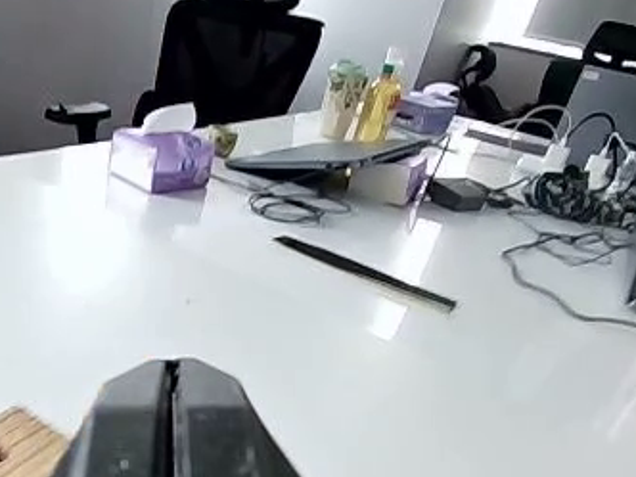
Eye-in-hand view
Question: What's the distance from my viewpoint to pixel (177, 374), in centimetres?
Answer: Estimated at 8.6 cm.

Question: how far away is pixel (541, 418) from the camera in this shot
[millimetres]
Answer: Its depth is about 504 mm.

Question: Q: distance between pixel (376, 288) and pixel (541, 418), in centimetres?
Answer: Best guess: 22.6 cm.

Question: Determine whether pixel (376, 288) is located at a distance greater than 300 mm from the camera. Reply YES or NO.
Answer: YES

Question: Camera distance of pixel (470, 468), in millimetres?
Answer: It's about 416 mm away.

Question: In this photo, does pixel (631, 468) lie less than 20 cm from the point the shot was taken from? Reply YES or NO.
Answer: NO

